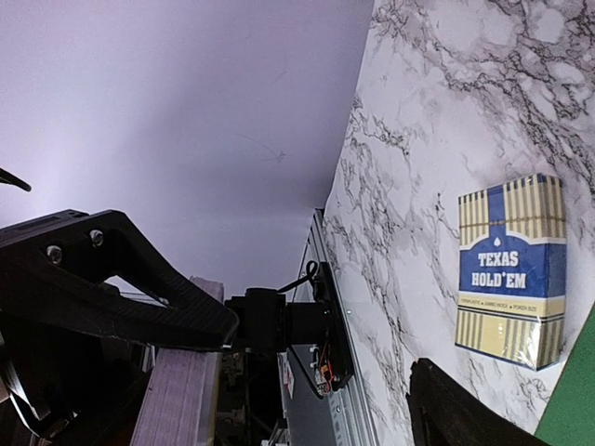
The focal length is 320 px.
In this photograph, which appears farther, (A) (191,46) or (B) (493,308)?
(A) (191,46)

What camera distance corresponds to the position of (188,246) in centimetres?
64.9

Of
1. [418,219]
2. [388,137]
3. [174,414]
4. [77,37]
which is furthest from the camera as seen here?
[77,37]

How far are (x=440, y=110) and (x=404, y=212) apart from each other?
0.097m

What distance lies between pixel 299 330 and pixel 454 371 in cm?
26.0

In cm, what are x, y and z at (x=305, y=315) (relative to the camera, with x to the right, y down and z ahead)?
(2.1, 13.0, 42.7)

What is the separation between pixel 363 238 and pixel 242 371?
10.354 ft

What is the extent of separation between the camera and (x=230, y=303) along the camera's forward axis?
0.398 metres

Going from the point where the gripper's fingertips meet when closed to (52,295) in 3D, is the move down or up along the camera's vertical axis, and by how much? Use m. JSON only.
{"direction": "up", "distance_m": 0.031}

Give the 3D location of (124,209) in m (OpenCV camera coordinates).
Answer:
(-0.326, -0.022, 0.574)

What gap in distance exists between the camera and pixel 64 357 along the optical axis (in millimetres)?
104

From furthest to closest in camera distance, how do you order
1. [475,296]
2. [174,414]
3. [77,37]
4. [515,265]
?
[77,37], [475,296], [515,265], [174,414]

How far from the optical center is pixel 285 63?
423mm

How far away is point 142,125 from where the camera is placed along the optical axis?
18.29 inches

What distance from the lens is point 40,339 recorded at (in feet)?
0.298

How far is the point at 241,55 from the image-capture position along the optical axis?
1.343 ft

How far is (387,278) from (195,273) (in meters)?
0.515

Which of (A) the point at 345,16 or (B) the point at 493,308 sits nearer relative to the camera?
(B) the point at 493,308

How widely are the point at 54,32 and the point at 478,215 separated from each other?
0.568 metres

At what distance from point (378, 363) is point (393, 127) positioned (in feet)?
0.789

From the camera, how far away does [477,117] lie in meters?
0.181

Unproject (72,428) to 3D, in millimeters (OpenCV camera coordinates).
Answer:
(-95, 91, 97)

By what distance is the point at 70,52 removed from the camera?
361mm

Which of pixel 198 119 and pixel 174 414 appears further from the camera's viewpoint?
pixel 198 119

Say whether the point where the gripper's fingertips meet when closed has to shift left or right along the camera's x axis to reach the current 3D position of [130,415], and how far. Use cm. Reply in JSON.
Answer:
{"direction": "left", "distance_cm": 4.1}

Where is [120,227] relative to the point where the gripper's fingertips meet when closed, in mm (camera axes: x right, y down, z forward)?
(-69, -49, 22)

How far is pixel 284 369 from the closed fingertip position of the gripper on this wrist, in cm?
77.4
